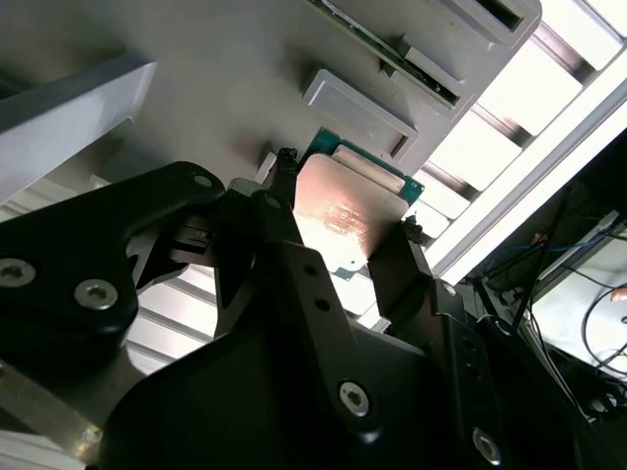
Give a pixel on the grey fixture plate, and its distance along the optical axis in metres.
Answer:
(216,88), 0.192 metres

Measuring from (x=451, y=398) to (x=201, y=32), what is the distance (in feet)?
0.59

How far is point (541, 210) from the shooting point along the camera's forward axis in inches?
47.45

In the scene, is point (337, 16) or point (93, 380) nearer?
point (93, 380)

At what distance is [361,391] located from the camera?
65mm

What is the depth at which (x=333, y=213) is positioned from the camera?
0.476 feet

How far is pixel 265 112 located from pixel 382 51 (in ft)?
0.22

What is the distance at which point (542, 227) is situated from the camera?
124.3 centimetres

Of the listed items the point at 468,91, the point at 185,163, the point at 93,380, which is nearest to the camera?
the point at 93,380

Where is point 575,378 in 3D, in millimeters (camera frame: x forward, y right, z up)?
(1558, 1049, -576)

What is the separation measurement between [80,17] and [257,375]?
0.19 m

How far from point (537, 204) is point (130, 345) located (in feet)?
1.00

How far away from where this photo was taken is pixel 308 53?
0.598 feet

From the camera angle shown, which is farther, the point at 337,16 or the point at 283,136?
the point at 283,136

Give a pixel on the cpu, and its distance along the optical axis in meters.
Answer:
(344, 210), 0.144 meters

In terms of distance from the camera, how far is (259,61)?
0.18m

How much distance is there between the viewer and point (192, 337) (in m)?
0.30

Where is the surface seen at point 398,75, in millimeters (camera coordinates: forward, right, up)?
(166, 36, 68)

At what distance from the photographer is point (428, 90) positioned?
167 mm
